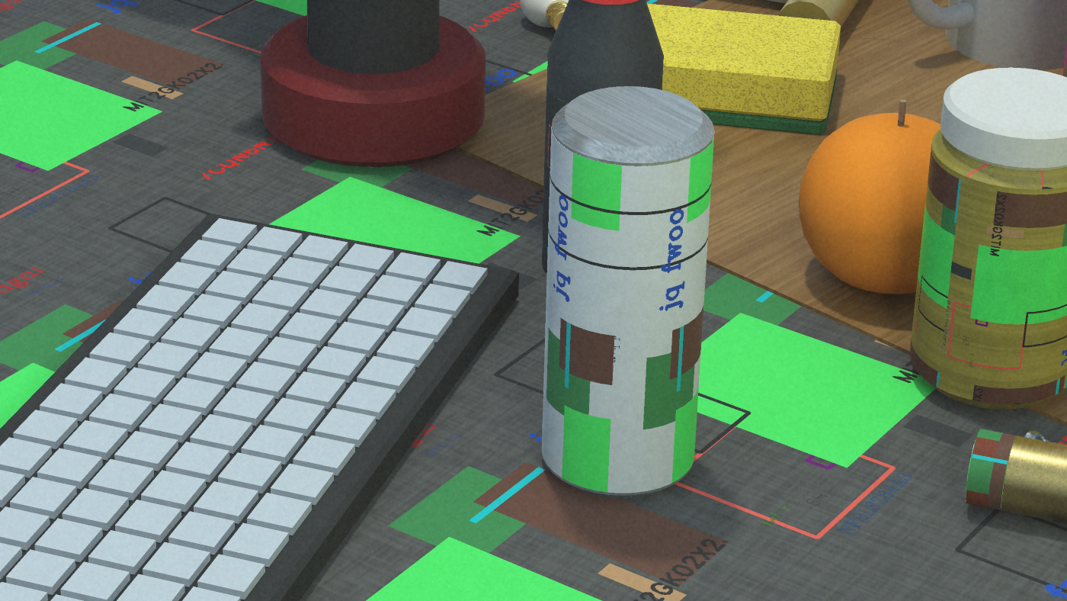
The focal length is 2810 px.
At what distance from the camera does the bulb seen at (544, 11) appear?
128.4 cm.
The keyboard seen at (234, 416) — depth?
96.9 cm.
Does pixel (737, 42) appear deeper in the image than pixel (359, 398)? (Y/N)
Y.
